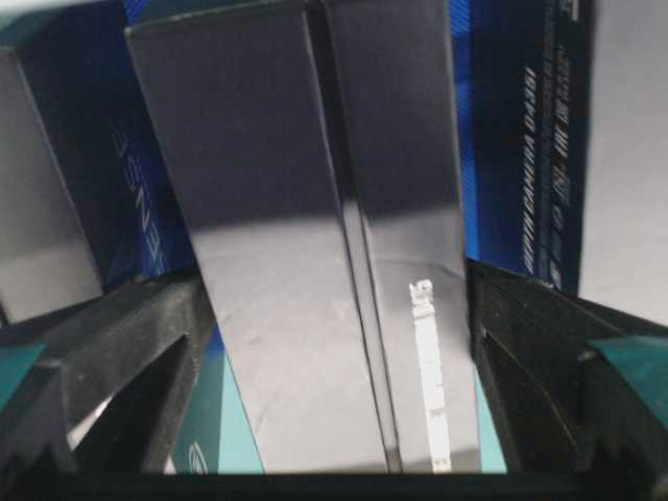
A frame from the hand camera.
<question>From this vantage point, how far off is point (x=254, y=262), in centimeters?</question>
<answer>about 13.4 cm</answer>
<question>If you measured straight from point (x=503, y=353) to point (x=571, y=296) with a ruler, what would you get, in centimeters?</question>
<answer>about 2.1 cm</answer>
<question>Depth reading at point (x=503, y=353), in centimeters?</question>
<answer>about 13.6 cm</answer>
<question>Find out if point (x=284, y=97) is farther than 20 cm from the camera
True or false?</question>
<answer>false</answer>
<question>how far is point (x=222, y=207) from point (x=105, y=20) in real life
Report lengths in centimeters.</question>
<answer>about 7.6 cm</answer>
